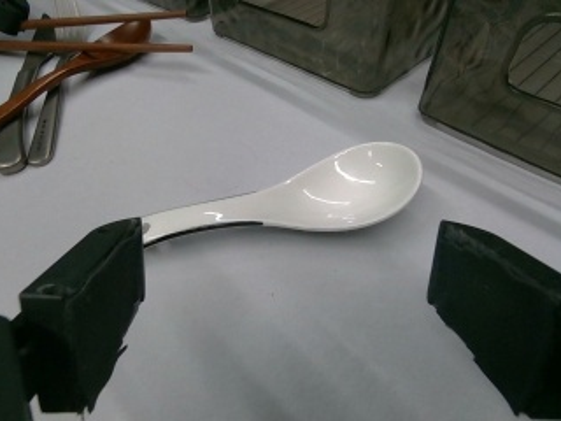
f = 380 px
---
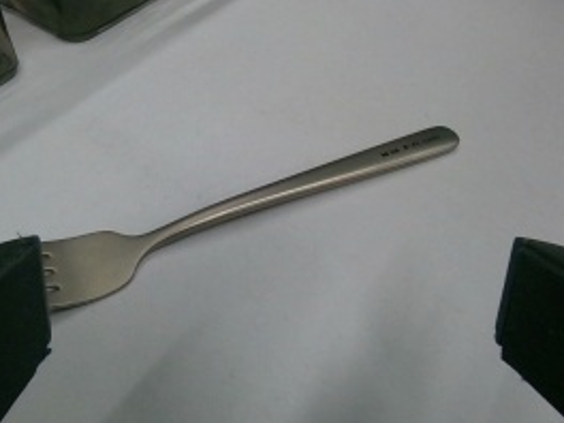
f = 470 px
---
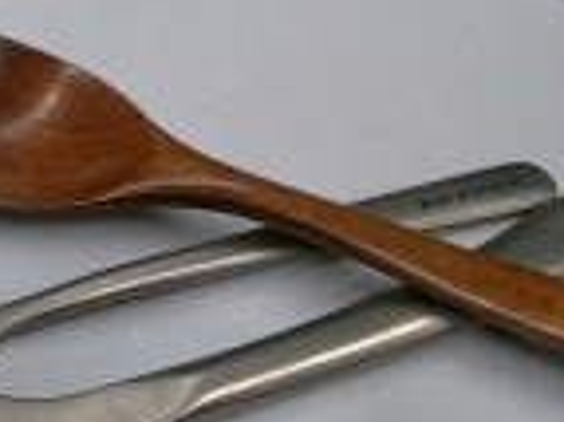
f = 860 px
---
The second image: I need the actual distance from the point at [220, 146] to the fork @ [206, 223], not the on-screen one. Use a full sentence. The point at [220, 146] and the fork @ [206, 223] are 3.9 cm apart.
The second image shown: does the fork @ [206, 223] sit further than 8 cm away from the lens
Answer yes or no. Yes.
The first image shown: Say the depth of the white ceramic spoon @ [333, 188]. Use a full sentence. The distance from the camera to the white ceramic spoon @ [333, 188] comes out to 16.2 cm.
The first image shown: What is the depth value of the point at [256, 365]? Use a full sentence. The camera sees the point at [256, 365] at a depth of 12.7 cm.
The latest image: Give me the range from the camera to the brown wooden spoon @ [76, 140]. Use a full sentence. The brown wooden spoon @ [76, 140] has a depth from the camera of 16.4 cm.
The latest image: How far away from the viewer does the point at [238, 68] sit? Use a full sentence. The depth of the point at [238, 68] is 21.0 cm.
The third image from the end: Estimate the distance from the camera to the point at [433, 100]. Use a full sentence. In camera coordinates, the point at [433, 100] has a depth of 19.9 cm.
